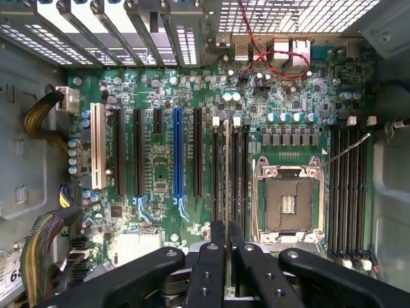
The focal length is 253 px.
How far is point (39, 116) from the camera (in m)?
0.19
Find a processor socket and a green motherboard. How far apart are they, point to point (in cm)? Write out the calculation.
Processor socket: pixel (286, 204), depth ≈ 26.6 cm
Green motherboard: pixel (154, 167), depth ≈ 26.4 cm
Difference in the image plane ≈ 14.4 cm
Depth difference = 26.6 - 26.4 = 0.2 cm
Total distance = sqrt(difference in the image plane^2 + depth difference^2) = sqrt(14.4^2 + 0.2^2) = 14.4 cm
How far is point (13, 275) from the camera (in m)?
0.20
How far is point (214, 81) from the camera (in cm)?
26.0
